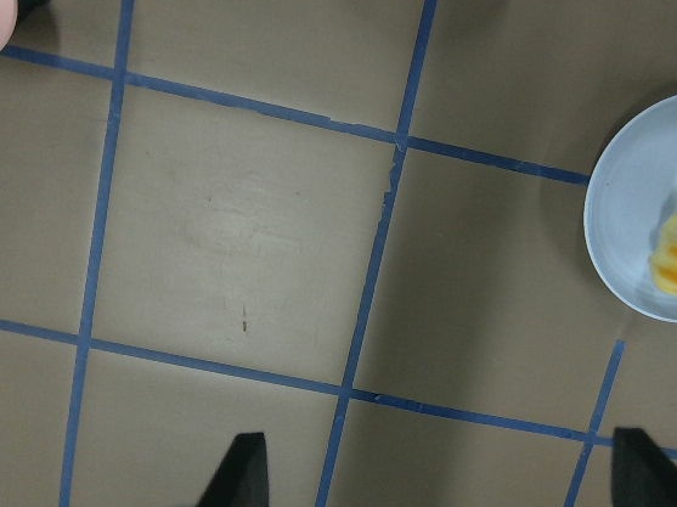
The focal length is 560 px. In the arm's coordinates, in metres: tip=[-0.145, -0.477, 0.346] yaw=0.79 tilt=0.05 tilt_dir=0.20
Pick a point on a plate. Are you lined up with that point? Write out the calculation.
Plate: at (641, 179)
Spot straight below the gripper: (394, 250)
Offset right in the picture ≈ 0.217 m
Offset up in the picture ≈ 0.059 m
Picture right, in the arm's axes = (cos(yaw), sin(yaw)) = (cos(0.79), sin(0.79)) = (0.704, 0.710)
Picture up, in the arm's axes = (-sin(yaw), cos(yaw)) = (-0.710, 0.704)
Move = offset right * picture right + offset up * picture up = 0.217 * (0.704, 0.710) + 0.059 * (-0.710, 0.704) = (0.111, 0.196) m
Target = tip + move = (-0.145, -0.477) + (0.111, 0.196) = (-0.034, -0.281) m
Distance to move = sqrt(0.111^2 + 0.196^2) = 0.225 m
Lined up (within 0.02 m)? 0.225 >= 0.02, so no
